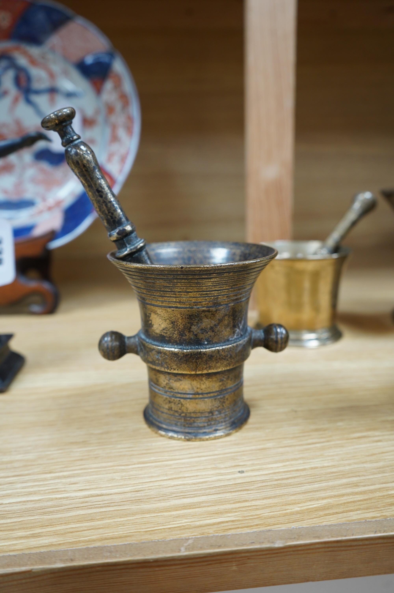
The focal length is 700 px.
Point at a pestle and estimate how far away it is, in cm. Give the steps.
Pixel: (98, 188)
Edges: (54, 112), (140, 263)
Apparent size = sqrt((140 - 54)**2 + (263 - 112)**2) = 174 px
Physical size ~ 12.5 cm
Distance from the camera = focal length * physical size / apparent size = 700 * 12.5 / 174 = 50.3 cm
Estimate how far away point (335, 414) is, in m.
0.555
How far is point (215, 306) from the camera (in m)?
0.495
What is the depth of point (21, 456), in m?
0.507
